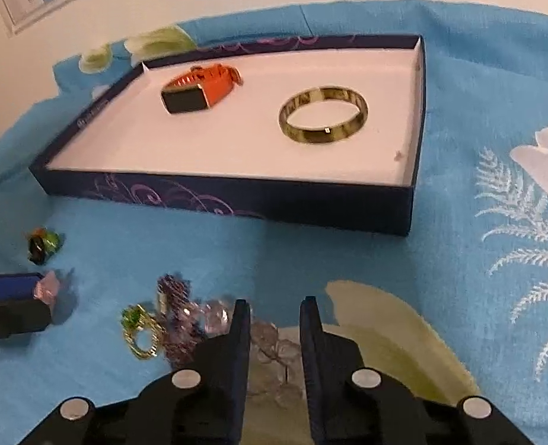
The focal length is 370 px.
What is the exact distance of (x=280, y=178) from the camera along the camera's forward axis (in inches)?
6.71

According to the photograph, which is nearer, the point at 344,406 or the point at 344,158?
the point at 344,406

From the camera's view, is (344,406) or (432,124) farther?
(432,124)

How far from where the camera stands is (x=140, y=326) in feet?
0.533

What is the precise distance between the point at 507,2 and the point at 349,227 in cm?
29.7

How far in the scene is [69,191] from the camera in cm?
25.2

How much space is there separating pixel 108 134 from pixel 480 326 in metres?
0.333

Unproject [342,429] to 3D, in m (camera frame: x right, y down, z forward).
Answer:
(0.015, 0.044, 0.067)

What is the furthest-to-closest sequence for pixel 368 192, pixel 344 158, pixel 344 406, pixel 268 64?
1. pixel 268 64
2. pixel 344 158
3. pixel 368 192
4. pixel 344 406

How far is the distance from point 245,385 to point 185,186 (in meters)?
0.137

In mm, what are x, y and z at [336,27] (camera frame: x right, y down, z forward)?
(62, -194, 322)

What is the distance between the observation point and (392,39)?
0.861 ft

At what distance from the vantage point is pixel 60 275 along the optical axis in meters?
0.204

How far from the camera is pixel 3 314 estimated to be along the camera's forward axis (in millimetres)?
140

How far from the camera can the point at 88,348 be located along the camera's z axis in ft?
0.531

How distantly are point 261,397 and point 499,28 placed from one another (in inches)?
13.94

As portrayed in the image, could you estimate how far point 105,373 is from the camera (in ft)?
0.492

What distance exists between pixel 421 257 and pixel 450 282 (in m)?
0.019

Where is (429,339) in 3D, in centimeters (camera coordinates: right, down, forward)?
(6.1, 4.6, 12.8)

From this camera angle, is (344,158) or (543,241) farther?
(344,158)

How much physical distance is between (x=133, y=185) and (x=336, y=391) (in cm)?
18.2

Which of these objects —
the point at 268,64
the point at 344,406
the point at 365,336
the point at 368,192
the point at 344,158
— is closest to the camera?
the point at 344,406

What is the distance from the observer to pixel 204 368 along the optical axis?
8.5 centimetres
